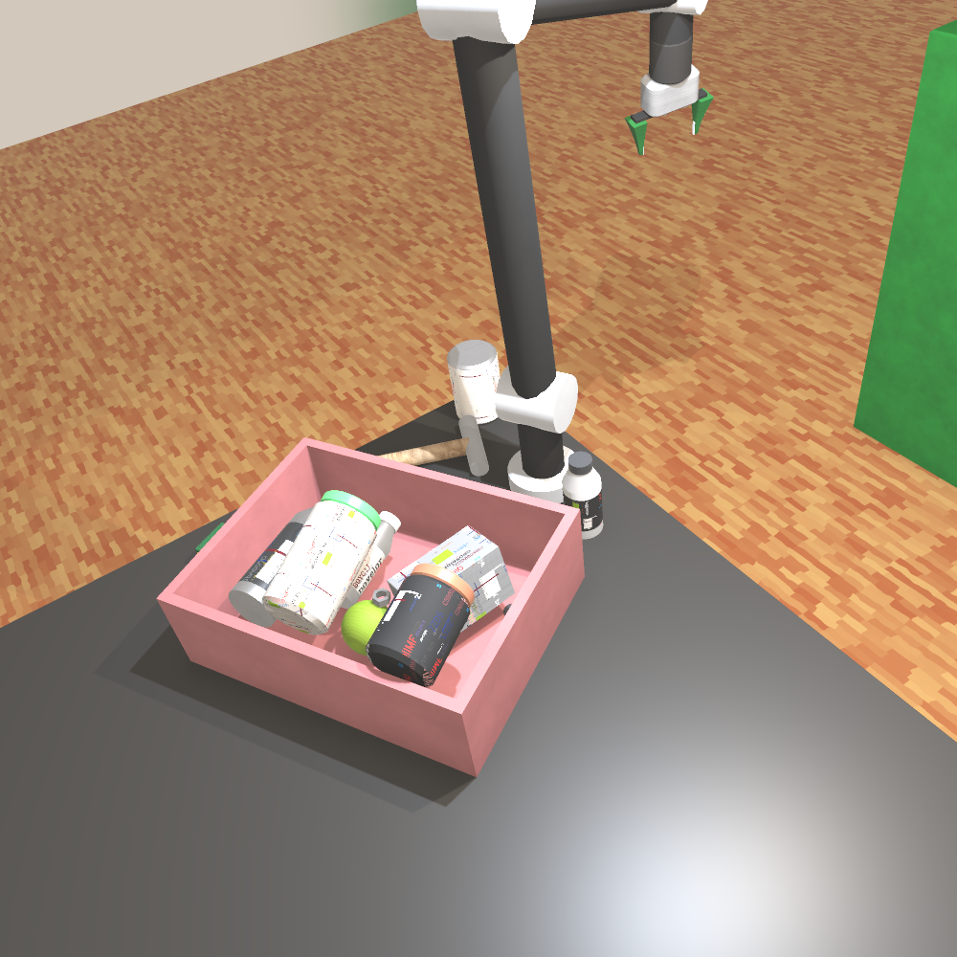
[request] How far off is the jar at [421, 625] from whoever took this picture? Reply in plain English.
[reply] Close to 947 millimetres.
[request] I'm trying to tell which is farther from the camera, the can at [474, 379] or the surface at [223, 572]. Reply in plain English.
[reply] The can at [474, 379], I'd say.
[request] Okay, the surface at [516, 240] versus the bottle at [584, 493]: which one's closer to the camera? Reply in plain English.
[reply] I'd say the surface at [516, 240].
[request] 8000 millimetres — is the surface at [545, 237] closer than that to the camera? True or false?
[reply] True.
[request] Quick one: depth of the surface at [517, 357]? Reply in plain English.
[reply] Somewhere near 1127 millimetres.
